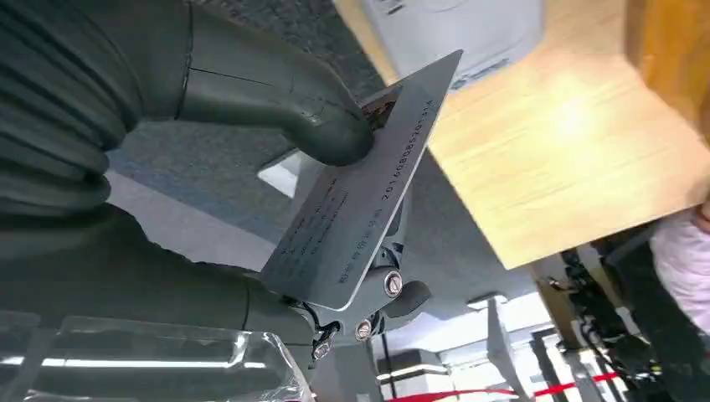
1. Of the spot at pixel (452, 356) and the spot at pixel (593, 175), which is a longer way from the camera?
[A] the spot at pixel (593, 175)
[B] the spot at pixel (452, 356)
[B]
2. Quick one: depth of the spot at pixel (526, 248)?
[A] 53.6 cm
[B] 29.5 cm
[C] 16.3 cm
[A]
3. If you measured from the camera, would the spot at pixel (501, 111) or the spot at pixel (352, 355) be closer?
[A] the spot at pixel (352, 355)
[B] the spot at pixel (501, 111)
[B]
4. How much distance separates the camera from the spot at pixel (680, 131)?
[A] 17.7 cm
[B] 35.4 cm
[B]
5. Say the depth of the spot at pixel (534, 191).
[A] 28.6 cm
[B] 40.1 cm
[B]
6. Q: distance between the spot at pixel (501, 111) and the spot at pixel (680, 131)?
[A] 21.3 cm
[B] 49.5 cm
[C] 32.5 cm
[A]
